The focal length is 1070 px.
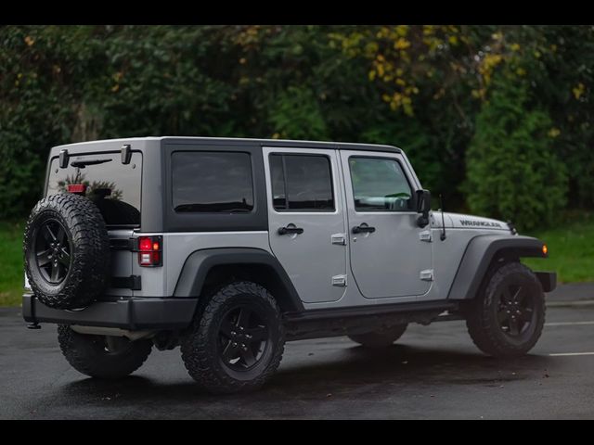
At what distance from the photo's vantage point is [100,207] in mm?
8148

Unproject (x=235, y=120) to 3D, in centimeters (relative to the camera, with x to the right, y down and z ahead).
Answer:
(-120, -198, 2088)

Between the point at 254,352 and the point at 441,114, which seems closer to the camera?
the point at 254,352

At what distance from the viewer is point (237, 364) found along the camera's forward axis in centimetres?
821

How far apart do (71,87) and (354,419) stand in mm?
15186

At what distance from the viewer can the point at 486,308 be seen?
32.1 ft

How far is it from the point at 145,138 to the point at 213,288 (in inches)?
49.0

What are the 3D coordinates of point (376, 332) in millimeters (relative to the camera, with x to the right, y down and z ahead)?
(813, 1127, 10992)

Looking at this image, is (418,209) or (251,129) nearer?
(418,209)

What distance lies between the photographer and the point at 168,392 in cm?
841

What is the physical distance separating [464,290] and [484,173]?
10.3m

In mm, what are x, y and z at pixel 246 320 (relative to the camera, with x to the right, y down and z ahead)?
(-387, 750, 8211)

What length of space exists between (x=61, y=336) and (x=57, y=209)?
5.32 ft

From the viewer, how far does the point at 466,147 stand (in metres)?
21.8

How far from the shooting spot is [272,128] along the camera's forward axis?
66.9 ft

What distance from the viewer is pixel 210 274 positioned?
815cm

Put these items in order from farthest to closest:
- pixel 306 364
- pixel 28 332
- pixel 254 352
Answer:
pixel 28 332 → pixel 306 364 → pixel 254 352

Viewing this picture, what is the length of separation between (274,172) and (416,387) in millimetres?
2043

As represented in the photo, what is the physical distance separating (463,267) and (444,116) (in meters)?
11.7

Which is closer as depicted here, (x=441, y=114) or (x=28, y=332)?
(x=28, y=332)

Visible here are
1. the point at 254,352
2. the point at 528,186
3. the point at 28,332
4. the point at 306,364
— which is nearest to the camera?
the point at 254,352

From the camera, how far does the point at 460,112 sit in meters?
20.6

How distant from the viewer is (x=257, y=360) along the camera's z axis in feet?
27.1
